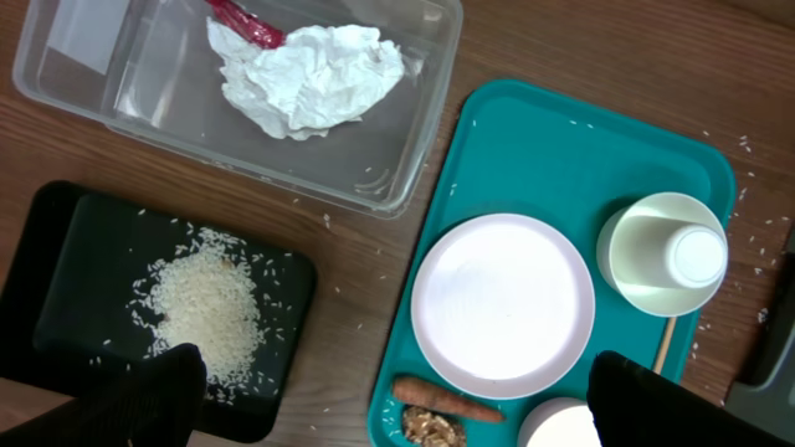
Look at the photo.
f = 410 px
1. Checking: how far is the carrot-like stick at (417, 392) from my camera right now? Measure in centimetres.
39.4
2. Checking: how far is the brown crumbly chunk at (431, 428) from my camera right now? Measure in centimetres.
40.1
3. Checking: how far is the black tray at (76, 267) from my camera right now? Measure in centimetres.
40.1
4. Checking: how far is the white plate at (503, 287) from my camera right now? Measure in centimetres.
42.0
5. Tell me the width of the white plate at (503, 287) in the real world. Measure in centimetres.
18.7
